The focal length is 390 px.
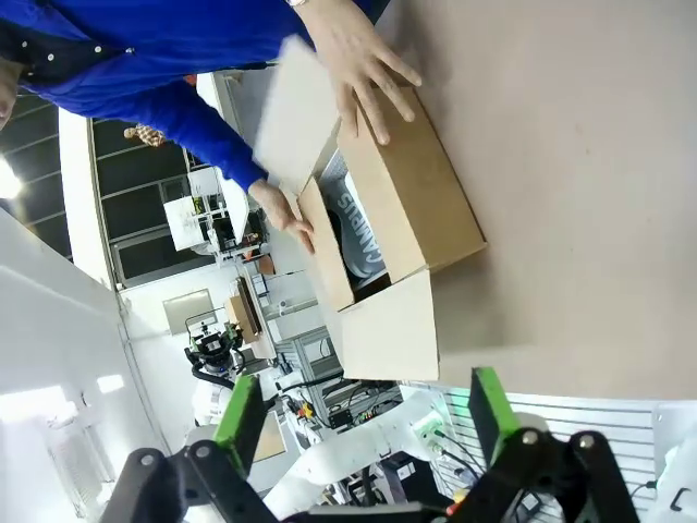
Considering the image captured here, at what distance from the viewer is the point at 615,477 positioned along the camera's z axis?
71 millimetres

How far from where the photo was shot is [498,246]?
1.542 ft

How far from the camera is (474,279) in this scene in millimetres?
529

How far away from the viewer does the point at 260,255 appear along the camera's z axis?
15.894ft

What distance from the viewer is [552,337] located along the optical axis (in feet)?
1.391

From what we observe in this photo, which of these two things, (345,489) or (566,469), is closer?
(566,469)

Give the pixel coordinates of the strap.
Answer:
(359, 235)

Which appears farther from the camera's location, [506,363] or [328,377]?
[328,377]

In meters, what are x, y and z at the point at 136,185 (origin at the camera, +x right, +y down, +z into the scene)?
(-3.207, -1.282, 5.276)

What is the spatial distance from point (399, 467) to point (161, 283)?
4.412m

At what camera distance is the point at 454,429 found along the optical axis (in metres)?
0.925

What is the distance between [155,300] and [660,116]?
225.69 inches

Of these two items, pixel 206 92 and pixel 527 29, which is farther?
pixel 206 92

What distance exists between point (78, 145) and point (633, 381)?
21.346 ft

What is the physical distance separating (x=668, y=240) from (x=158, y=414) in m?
5.757

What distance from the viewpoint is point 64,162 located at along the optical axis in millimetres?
4602

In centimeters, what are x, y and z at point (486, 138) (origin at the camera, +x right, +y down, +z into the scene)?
(16.2, -15.6, 43.1)

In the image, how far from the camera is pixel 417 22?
1.497 feet
